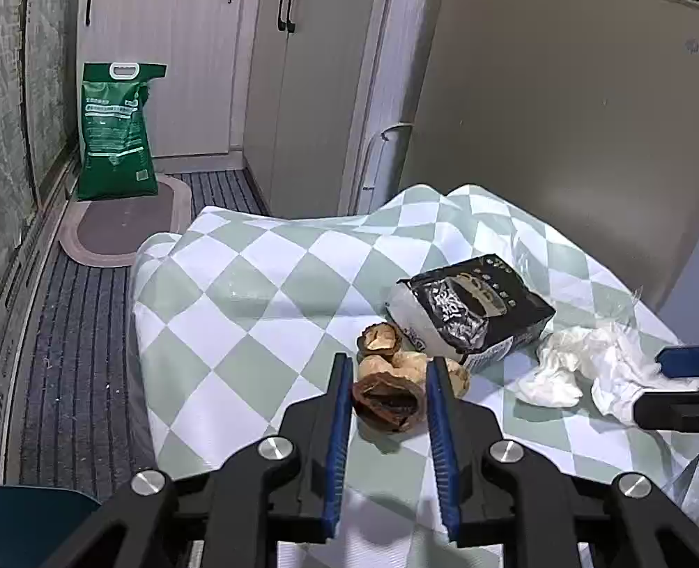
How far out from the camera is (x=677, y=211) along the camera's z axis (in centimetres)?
25.0

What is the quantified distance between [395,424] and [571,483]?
8.9 cm

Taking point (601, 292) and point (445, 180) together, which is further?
point (445, 180)

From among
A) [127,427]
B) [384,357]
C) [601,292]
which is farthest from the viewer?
[127,427]

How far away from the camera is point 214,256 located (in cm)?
21.2

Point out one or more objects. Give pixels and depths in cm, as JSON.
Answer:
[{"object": "brown fruit peel", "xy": [386, 405], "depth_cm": 15.5}, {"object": "fridge", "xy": [602, 42], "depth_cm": 26.9}, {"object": "black snack packet", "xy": [473, 311], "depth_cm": 18.4}, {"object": "checked tablecloth", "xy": [254, 300], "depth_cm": 19.8}]

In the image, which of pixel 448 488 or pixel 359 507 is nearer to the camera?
pixel 448 488

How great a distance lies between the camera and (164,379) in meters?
0.148

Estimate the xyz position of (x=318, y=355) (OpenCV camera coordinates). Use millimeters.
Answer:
(-14, 31, 185)

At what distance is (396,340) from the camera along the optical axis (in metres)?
0.190

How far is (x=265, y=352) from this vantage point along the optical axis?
6.95 inches

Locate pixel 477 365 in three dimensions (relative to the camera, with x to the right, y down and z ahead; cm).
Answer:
(5.5, 3.6, 17.9)

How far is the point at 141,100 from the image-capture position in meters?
1.121

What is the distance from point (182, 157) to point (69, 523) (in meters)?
1.296

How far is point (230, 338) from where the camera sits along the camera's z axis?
0.177m

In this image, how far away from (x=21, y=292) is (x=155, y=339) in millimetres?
765

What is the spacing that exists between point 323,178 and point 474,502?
69.1 cm

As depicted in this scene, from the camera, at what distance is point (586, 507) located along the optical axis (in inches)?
2.56
